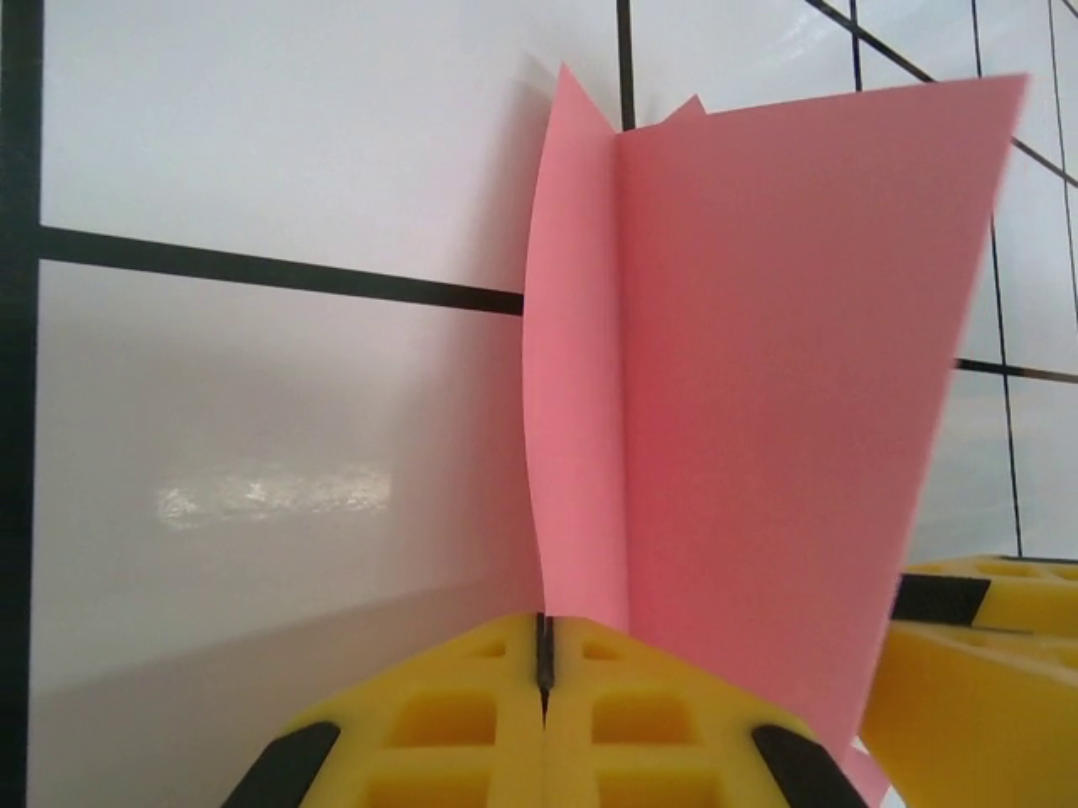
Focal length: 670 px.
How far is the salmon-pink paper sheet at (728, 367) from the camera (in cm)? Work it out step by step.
Real size ≈ 6.4 cm
Opposite edges: (525, 316), (935, 419)
Apparent size = √((935 - 525)² + (419 - 316)²) = 423 px
Depth = focal length · real size / apparent size = 670 · 6.4 / 423 = 10.1 cm
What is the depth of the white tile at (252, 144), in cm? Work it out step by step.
Real size ≈ 7.6 cm
Opposite edges: (44, 144), (539, 144)
Apparent size = 539 - 44 = 495 px
Depth = focal length · real size / apparent size = 670 · 7.6 / 495 = 10.3 cm
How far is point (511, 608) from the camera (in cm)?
11.2
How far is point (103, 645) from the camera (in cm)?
7.8
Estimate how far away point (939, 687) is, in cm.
8.9
